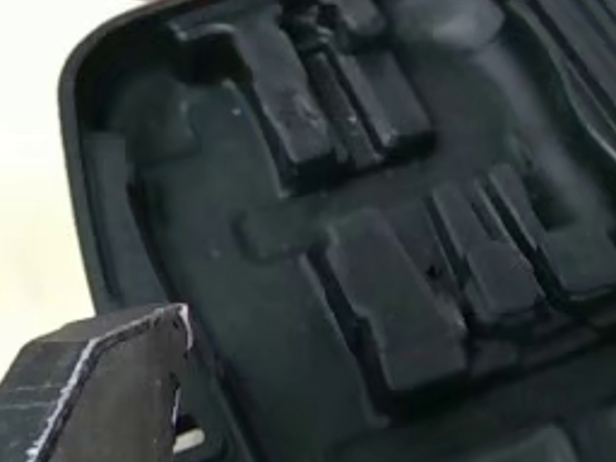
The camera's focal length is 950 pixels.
**Tell me: pixel (581, 186) or pixel (193, 75), which is nearer the camera? Answer in a sentence.**
I'd say pixel (581, 186).

**Kindly provide the distance between pixel (268, 191) and pixel (97, 160). Answer in cm. Tell me briefly.**
About 4.6 cm apart.

**depth of pixel (97, 160)
Answer in cm. Tell me briefly.**
Estimated at 26.0 cm.

**Figure out whether pixel (268, 191) or pixel (436, 458) is nearer the camera. Answer in a sentence.**
The nearer one is pixel (436, 458).

**Tell me the distance from the camera to pixel (487, 54). Answer in cm. Tell me briefly.**
Depth: 27.2 cm.

